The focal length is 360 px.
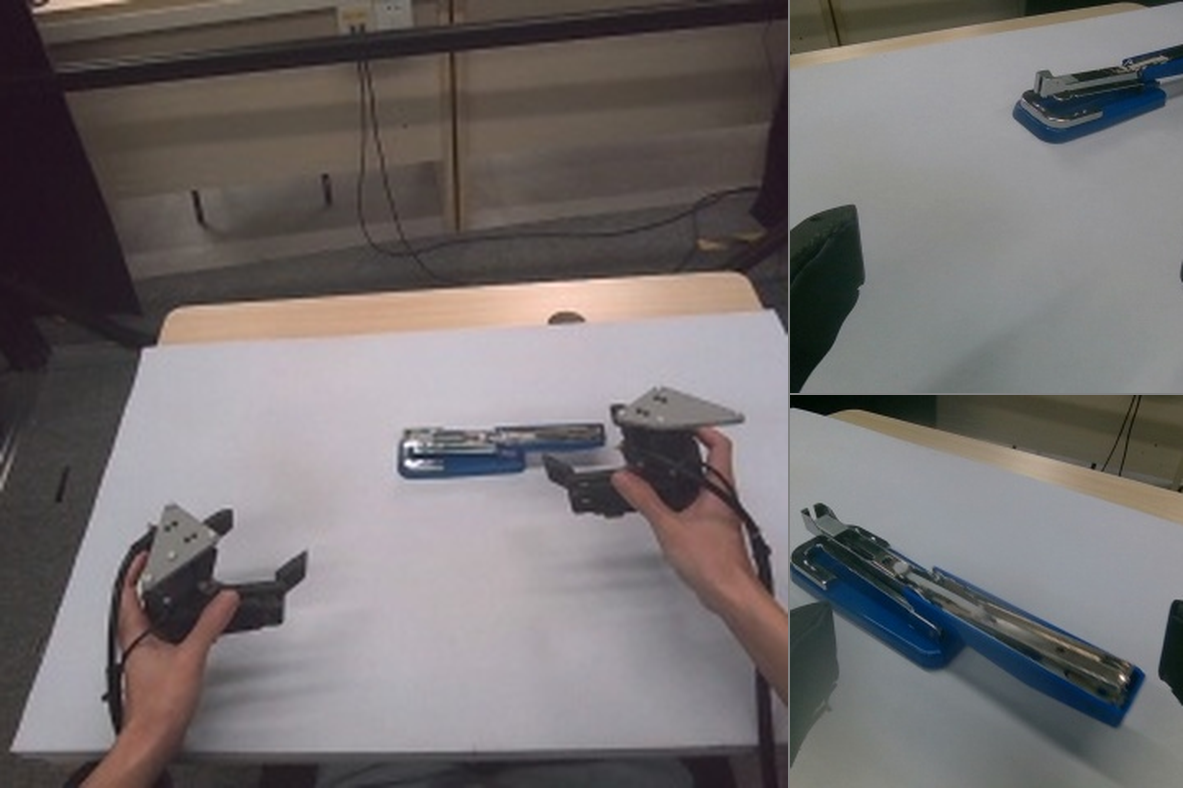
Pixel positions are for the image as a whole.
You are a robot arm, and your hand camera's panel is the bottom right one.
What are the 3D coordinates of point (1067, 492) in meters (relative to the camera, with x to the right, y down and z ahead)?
(0.072, -0.089, 0.322)

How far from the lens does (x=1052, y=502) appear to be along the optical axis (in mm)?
308

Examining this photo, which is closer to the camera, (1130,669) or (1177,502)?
(1130,669)

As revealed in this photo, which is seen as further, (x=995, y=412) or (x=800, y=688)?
(x=995, y=412)

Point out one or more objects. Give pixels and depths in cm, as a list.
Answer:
- stapler [947,612]: 16.7 cm

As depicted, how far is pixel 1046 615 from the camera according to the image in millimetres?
211

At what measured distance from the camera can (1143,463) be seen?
1.287 m

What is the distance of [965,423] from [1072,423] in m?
0.467

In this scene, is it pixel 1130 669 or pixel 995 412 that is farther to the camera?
pixel 995 412

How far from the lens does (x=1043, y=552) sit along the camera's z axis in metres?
0.255

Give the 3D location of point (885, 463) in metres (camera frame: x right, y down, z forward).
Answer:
(-0.104, -0.133, 0.361)

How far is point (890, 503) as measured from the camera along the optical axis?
0.987 ft

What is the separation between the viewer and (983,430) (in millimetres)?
1482

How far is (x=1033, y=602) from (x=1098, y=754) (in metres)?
0.093

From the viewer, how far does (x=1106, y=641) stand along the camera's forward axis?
7.78 inches

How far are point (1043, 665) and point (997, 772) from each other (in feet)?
0.157

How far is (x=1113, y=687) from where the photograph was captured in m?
0.132

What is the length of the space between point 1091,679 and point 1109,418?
1301 mm
